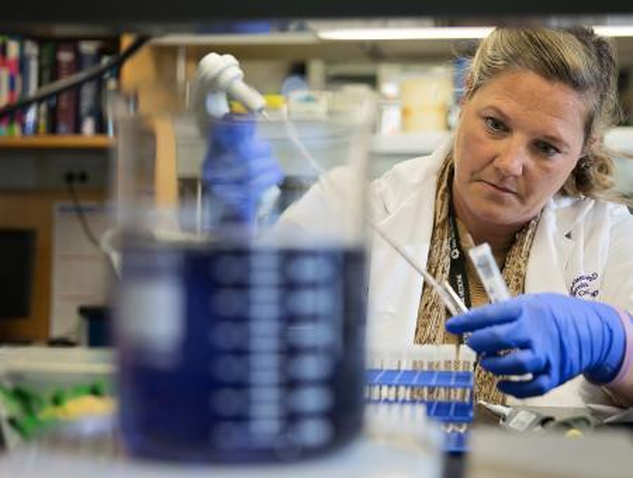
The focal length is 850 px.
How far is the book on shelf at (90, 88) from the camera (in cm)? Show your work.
Endpoints: (88, 40), (88, 134)
Actual span: about 29.2 cm
Span in pixels = 134 - 40 = 94 px
Depth = focal length * actual span / span in pixels = 850 * 29.2 / 94 = 264.0 cm
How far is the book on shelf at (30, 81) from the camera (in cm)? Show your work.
Endpoints: (30, 39), (28, 135)
Actual span: about 29.7 cm
Span in pixels = sqrt((30 - 28)^2 + (135 - 39)^2) = 96 px
Depth = focal length * actual span / span in pixels = 850 * 29.7 / 96 = 263.0 cm
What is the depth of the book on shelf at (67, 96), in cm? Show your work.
Endpoints: (67, 42), (66, 134)
Actual span: about 28.6 cm
Span in pixels = sqrt((67 - 66)^2 + (134 - 42)^2) = 92 px
Depth = focal length * actual span / span in pixels = 850 * 28.6 / 92 = 264.2 cm
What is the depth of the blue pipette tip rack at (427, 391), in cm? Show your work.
Endpoints: (366, 399), (473, 399)
Actual span: about 9.0 cm
Span in pixels = 473 - 366 = 107 px
Depth = focal length * actual span / span in pixels = 850 * 9.0 / 107 = 71.5 cm
